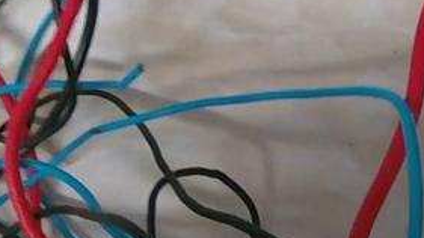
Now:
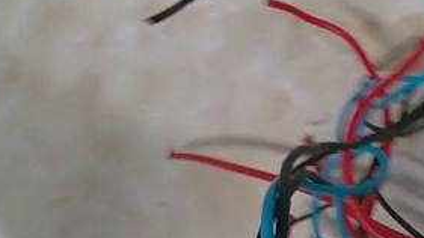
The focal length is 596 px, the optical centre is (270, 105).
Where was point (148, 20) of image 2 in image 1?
out of view
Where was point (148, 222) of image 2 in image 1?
out of view
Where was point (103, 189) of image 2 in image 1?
out of view
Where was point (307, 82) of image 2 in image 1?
out of view
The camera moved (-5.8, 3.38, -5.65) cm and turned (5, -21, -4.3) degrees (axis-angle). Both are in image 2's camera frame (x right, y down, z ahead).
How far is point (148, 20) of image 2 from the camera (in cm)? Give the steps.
In image 1: out of view, so can't triangulate
Depth ≈ 31.6 cm
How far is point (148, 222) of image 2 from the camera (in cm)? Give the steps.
In image 1: out of view, so can't triangulate
Depth ≈ 26.9 cm
